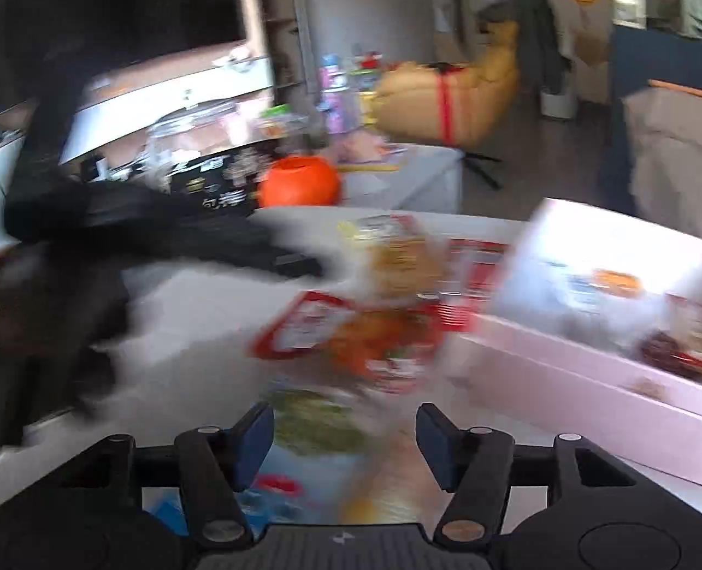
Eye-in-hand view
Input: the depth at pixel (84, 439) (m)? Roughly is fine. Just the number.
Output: 0.24
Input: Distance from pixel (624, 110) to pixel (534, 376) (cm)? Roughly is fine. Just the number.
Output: 179
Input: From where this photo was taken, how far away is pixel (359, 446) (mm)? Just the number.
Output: 223
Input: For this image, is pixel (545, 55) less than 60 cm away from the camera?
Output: no
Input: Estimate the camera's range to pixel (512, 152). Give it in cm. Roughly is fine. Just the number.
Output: 246
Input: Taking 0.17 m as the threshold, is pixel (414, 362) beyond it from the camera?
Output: yes
